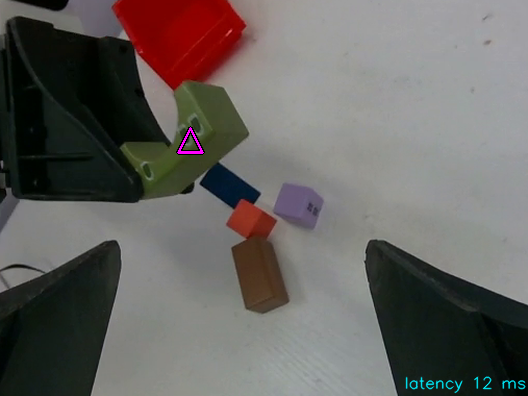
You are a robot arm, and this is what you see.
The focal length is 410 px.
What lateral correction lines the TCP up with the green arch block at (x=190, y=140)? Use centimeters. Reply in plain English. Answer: Measured left/right from the fingertips, the green arch block at (x=190, y=140) sits 2.4 cm to the left.
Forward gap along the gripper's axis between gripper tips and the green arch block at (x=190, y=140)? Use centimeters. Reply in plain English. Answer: Along the tool axis, the green arch block at (x=190, y=140) sits beyond the tool tip by 4.8 cm.
